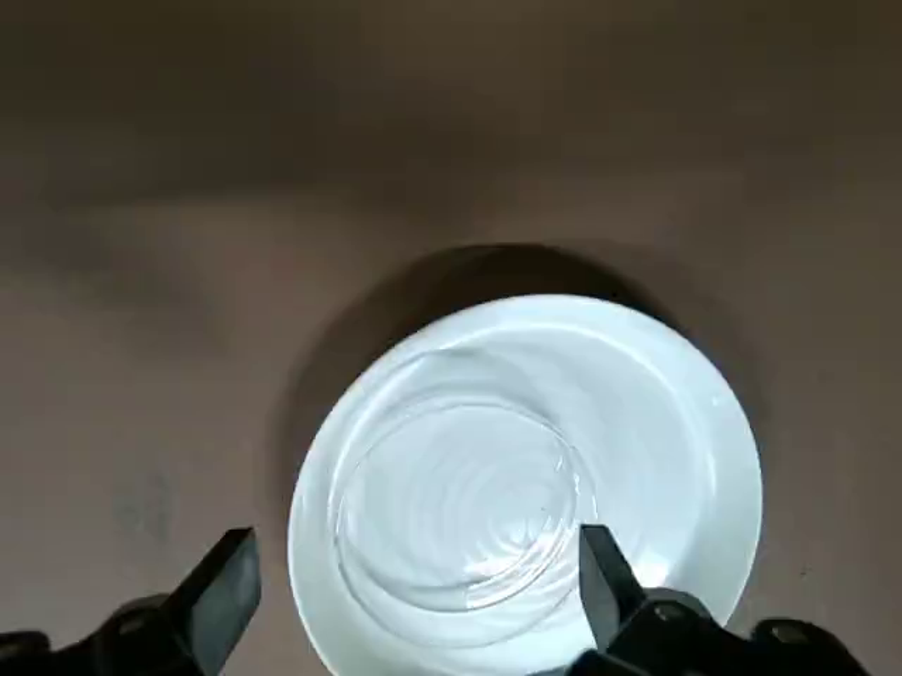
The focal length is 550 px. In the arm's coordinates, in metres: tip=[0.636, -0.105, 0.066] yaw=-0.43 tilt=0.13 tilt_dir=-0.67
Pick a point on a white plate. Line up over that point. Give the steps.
White plate: pixel (550, 383)
Spot straight below the gripper: (412, 462)
Error right in the image ≈ 0.054 m
Error up in the image ≈ 0.029 m
Image right, in the arm's axes = (cos(yaw), sin(yaw)) = (cos(-0.43), sin(-0.43)) = (0.909, -0.417)
Image up, in the arm's axes = (-sin(yaw), cos(yaw)) = (0.417, 0.909)
Move = error right * image right + error up * image up = 0.054 * (0.909, -0.417) + 0.029 * (0.417, 0.909) = (0.061, 0.004) m
Target = tip + move = (0.636, -0.105) + (0.061, 0.004) = (0.697, -0.101) m
Distance to move = sqrt(0.061^2 + 0.004^2) = 0.061 m
Lined up to begin with (within 0.02 m)? 0.061 >= 0.02, so no
